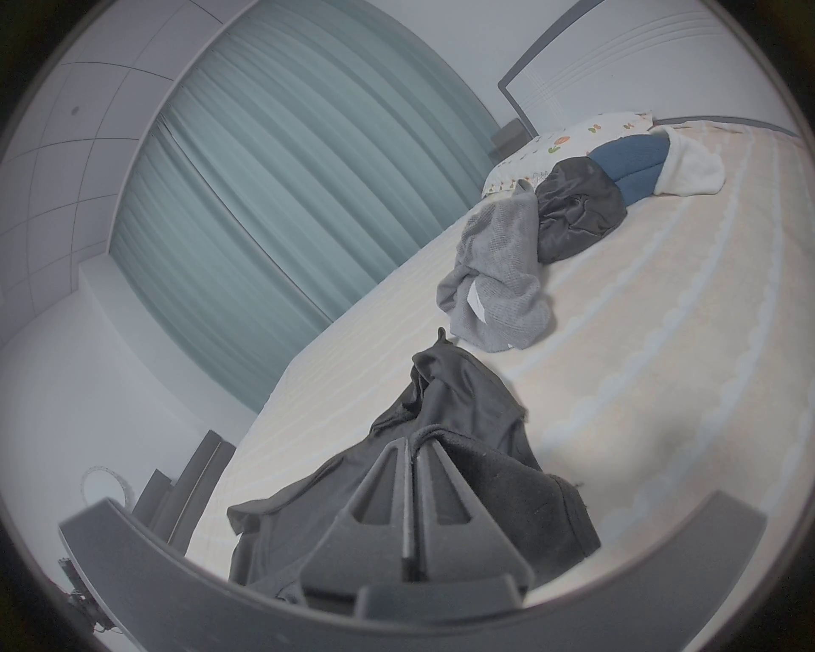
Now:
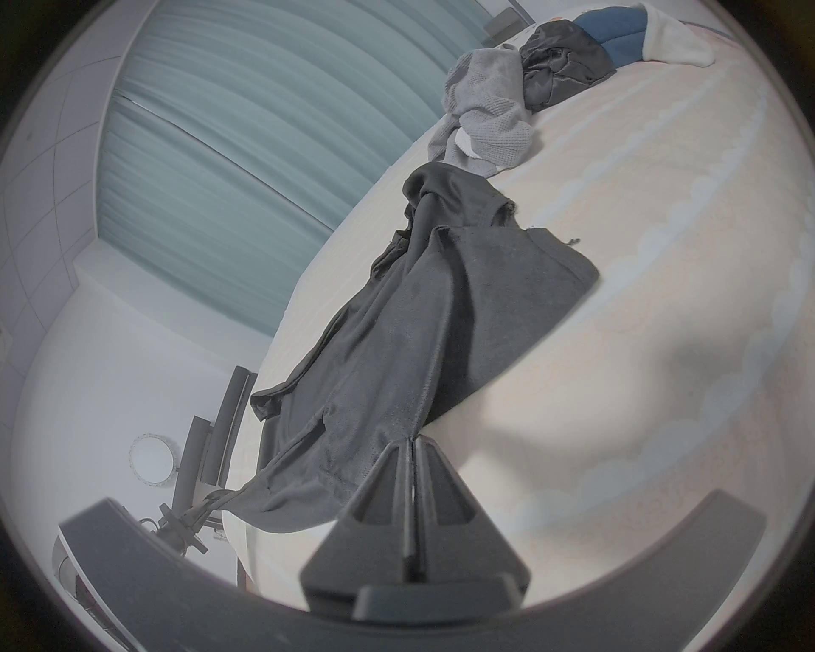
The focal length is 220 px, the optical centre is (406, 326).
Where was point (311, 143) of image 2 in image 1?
[324, 233]
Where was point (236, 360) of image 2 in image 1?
[210, 423]
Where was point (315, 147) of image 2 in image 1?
[327, 237]
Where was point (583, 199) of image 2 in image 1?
[594, 427]
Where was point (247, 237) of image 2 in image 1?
[247, 307]
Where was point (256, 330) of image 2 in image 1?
[237, 398]
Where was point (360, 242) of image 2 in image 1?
[359, 363]
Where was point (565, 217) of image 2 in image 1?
[574, 448]
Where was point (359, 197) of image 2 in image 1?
[361, 292]
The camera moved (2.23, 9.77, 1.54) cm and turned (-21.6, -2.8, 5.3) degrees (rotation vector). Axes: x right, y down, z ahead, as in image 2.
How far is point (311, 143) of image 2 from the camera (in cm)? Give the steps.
In image 1: (324, 233)
Lens distortion: too large to triangulate
Estimated depth ≈ 99.9 cm
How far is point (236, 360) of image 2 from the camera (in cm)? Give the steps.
In image 1: (210, 423)
Lens distortion: too large to triangulate
Estimated depth ≈ 195.3 cm
